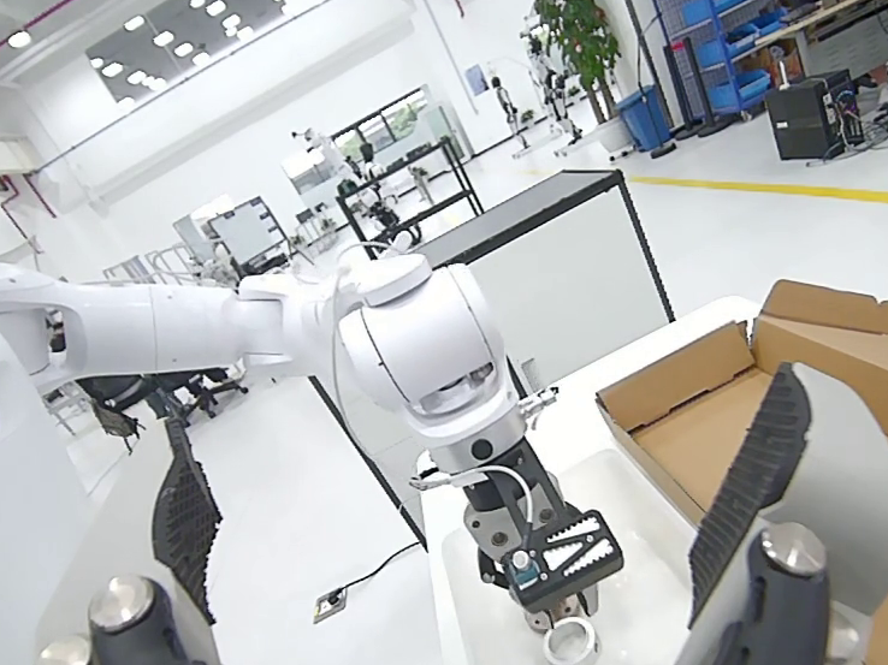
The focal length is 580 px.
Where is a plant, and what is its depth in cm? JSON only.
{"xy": [574, 22], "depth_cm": 477.8}
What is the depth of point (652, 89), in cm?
494.4
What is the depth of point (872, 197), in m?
2.67
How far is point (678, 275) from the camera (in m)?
2.98
